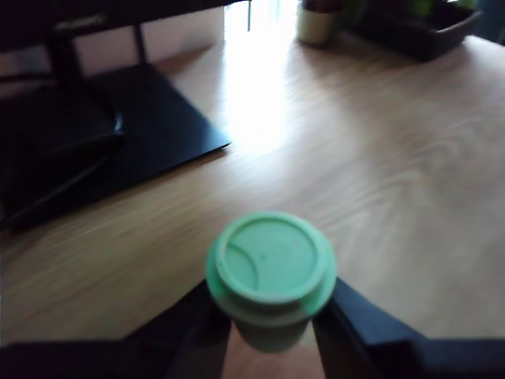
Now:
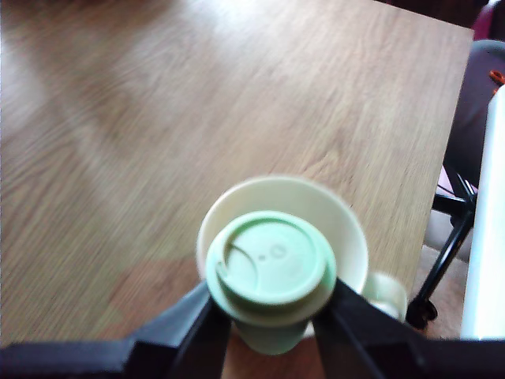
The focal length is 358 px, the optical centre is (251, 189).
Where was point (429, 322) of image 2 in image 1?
out of view
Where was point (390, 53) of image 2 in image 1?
out of view
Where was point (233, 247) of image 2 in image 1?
moved
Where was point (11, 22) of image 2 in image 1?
[324, 70]
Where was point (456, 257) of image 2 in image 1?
out of view
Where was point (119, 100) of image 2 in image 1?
[439, 155]
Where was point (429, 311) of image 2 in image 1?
out of view
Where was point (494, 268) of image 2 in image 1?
out of view
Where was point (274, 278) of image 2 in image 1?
moved
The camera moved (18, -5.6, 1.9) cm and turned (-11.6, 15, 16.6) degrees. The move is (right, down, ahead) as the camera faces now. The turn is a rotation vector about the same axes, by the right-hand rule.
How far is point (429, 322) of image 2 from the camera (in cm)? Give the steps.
Match in image 1: out of view, so can't triangulate
Estimated depth ≈ 93.1 cm
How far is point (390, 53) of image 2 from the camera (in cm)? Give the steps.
Match in image 1: out of view, so can't triangulate
Estimated depth ≈ 39.7 cm
